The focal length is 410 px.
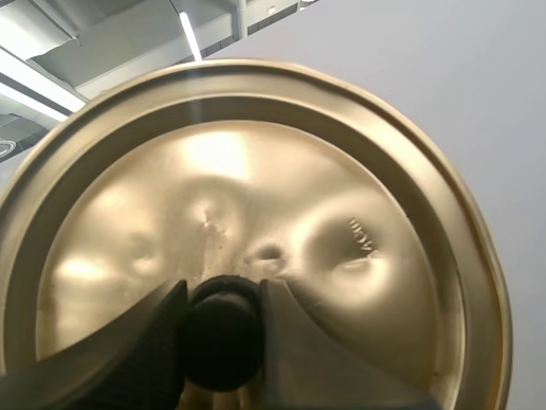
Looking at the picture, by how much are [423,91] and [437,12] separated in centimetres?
7.0

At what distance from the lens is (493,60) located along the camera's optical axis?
0.335m

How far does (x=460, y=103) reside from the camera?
33.6 centimetres

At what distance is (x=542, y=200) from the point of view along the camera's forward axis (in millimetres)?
332

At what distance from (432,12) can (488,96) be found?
85 mm

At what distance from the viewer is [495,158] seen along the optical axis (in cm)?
33.5

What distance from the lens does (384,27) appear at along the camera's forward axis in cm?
34.1

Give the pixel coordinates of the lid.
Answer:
[273, 191]

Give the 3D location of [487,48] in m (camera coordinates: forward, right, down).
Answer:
(0.336, 0.176, -0.129)

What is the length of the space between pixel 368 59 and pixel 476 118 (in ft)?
0.328

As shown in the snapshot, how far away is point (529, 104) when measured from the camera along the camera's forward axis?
0.332 m

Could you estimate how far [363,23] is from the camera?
341 mm

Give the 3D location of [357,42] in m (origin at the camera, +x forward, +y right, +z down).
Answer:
(0.341, 0.070, -0.135)

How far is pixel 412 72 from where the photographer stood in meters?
0.338
